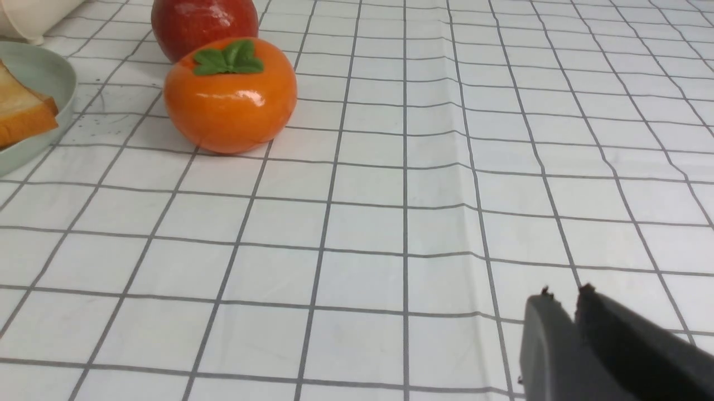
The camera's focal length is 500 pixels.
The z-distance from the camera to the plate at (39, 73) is 40.0cm.
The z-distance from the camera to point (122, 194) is 31.1cm.
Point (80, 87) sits 40.1cm from the camera.
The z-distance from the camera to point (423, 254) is 28.4cm.
